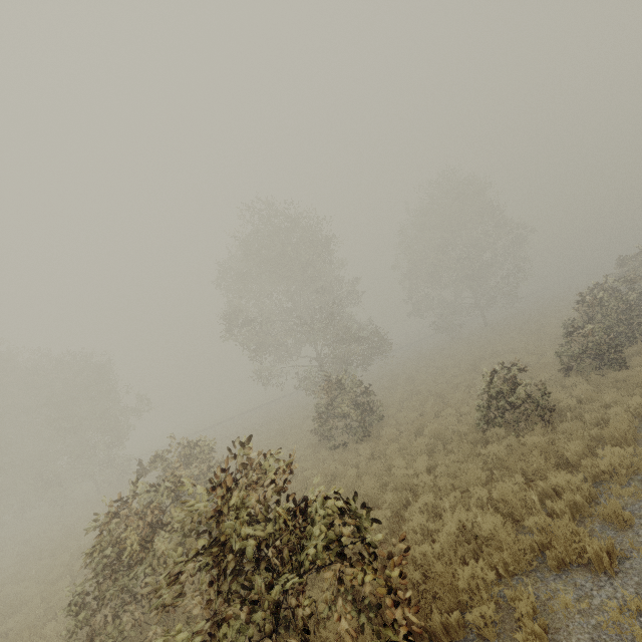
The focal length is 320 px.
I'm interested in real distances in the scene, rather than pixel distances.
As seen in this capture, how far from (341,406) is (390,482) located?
4.47 meters

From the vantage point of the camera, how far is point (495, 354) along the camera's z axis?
2103cm

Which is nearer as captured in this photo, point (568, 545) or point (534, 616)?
point (534, 616)

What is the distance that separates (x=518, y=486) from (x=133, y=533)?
335 inches

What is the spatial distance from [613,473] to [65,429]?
29616mm

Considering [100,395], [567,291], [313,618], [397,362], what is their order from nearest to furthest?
[313,618] < [100,395] < [397,362] < [567,291]

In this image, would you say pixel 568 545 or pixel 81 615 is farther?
pixel 81 615

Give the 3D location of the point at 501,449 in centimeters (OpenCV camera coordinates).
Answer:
(493, 353, 880)

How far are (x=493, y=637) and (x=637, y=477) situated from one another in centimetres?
462

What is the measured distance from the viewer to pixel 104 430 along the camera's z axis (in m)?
24.4

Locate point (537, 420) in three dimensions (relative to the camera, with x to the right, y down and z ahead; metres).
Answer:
(6.61, 3.05, 9.82)

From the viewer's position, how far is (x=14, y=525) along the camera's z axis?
26469mm

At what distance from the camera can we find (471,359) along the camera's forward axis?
22.4 metres

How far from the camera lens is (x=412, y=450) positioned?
38.3 ft

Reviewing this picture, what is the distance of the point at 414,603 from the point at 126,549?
625 cm

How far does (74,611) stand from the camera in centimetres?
652

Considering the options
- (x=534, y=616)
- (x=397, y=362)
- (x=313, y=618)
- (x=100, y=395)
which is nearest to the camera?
(x=534, y=616)

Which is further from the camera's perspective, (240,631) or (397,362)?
(397,362)

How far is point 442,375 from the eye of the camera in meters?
22.2

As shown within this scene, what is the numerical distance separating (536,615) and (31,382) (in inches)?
1294

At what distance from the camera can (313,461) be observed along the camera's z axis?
1394 centimetres

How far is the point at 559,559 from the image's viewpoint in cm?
521

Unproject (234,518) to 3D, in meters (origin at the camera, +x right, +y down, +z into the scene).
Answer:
(-1.06, 2.41, 3.92)
